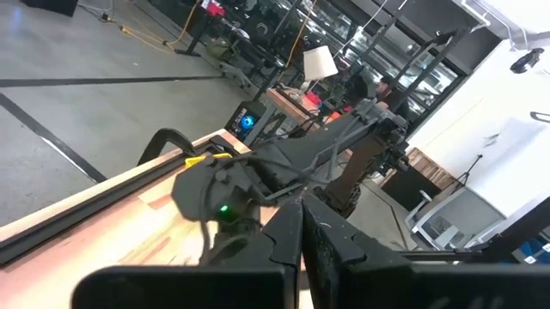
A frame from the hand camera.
Distance from camera: which is greater, pixel 14,161 or pixel 161,252? pixel 14,161
From the camera's point of view, which is nearer: pixel 44,69 or pixel 504,88? pixel 44,69
How far is it from pixel 44,69 over to pixel 14,161? (in m) Round it. 1.2
How much depth separates pixel 81,137 from pixel 312,17? (in m) Round it. 2.3
distance camera pixel 509,99
(in m) Round it. 3.5
